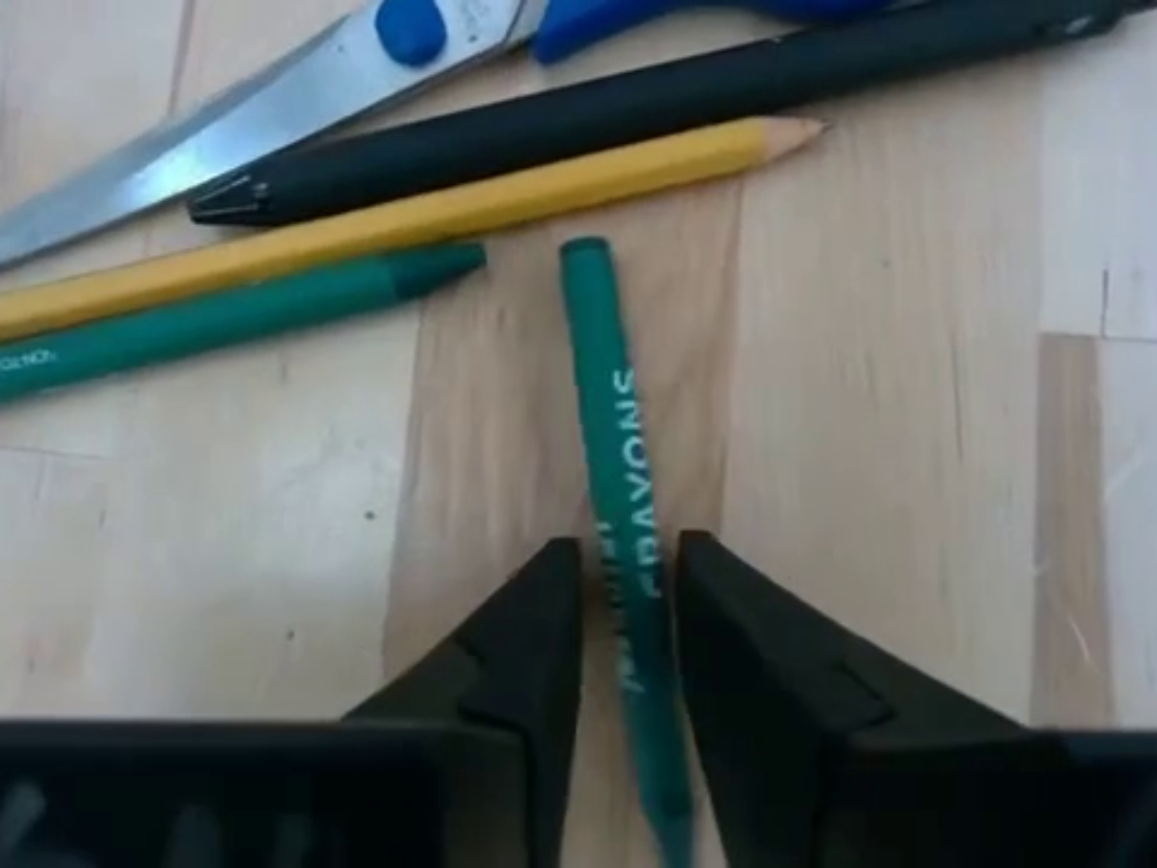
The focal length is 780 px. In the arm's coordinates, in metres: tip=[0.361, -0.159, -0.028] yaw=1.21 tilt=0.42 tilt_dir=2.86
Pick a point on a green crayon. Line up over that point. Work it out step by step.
Green crayon: at (603, 435)
Spot straight below the gripper: (635, 577)
Offset right in the picture ≈ -0.005 m
Offset up in the picture ≈ 0.018 m
Picture right, in the arm's axes = (cos(yaw), sin(yaw)) = (cos(1.21), sin(1.21)) = (0.353, 0.936)
Picture up, in the arm's axes = (-sin(yaw), cos(yaw)) = (-0.936, 0.353)
Move = offset right * picture right + offset up * picture up = -0.005 * (0.353, 0.936) + 0.018 * (-0.936, 0.353) = (-0.019, 0.002) m
Target = tip + move = (0.361, -0.159) + (-0.019, 0.002) = (0.342, -0.157) m
Length of the move = sqrt((-0.019)^2 + 0.002^2) = 0.019 m
Lined up to begin with (within 0.02 m)? 0.019 < 0.02, so yes
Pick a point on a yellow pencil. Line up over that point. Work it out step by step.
Yellow pencil: at (386, 218)
Spot straight below the gripper: (635, 577)
Offset right in the picture ≈ -0.030 m
Offset up in the picture ≈ 0.044 m
Picture right, in the arm's axes = (cos(yaw), sin(yaw)) = (cos(1.21), sin(1.21)) = (0.353, 0.936)
Picture up, in the arm's axes = (-sin(yaw), cos(yaw)) = (-0.936, 0.353)
Move = offset right * picture right + offset up * picture up = -0.030 * (0.353, 0.936) + 0.044 * (-0.936, 0.353) = (-0.052, -0.013) m
Target = tip + move = (0.361, -0.159) + (-0.052, -0.013) = (0.309, -0.172) m
Length of the move = sqrt((-0.052)^2 + (-0.013)^2) = 0.054 m
Lined up to begin with (within 0.02 m)? 0.054 >= 0.02, so no
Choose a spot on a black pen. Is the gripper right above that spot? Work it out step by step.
Black pen: at (654, 97)
Spot straight below the gripper: (635, 577)
Offset right in the picture ≈ 0.002 m
Offset up in the picture ≈ 0.060 m
Picture right, in the arm's axes = (cos(yaw), sin(yaw)) = (cos(1.21), sin(1.21)) = (0.353, 0.936)
Picture up, in the arm's axes = (-sin(yaw), cos(yaw)) = (-0.936, 0.353)
Move = offset right * picture right + offset up * picture up = 0.002 * (0.353, 0.936) + 0.060 * (-0.936, 0.353) = (-0.055, 0.023) m
Target = tip + move = (0.361, -0.159) + (-0.055, 0.023) = (0.306, -0.136) m
Length of the move = sqrt((-0.055)^2 + 0.023^2) = 0.060 m
Lined up (within 0.02 m)? 0.060 >= 0.02, so no
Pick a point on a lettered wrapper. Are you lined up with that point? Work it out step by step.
Lettered wrapper: at (623, 522)
Spot straight below the gripper: (635, 577)
Offset right in the picture ≈ -0.002 m
Offset up in the picture ≈ 0.009 m
Picture right, in the arm's axes = (cos(yaw), sin(yaw)) = (cos(1.21), sin(1.21)) = (0.353, 0.936)
Picture up, in the arm's axes = (-sin(yaw), cos(yaw)) = (-0.936, 0.353)
Move = offset right * picture right + offset up * picture up = -0.002 * (0.353, 0.936) + 0.009 * (-0.936, 0.353) = (-0.009, 0.001) m
Target = tip + move = (0.361, -0.159) + (-0.009, 0.001) = (0.352, -0.158) m
Length of the move = sqrt((-0.009)^2 + 0.001^2) = 0.009 m
Lined up (within 0.02 m)? 0.009 < 0.02, so yes
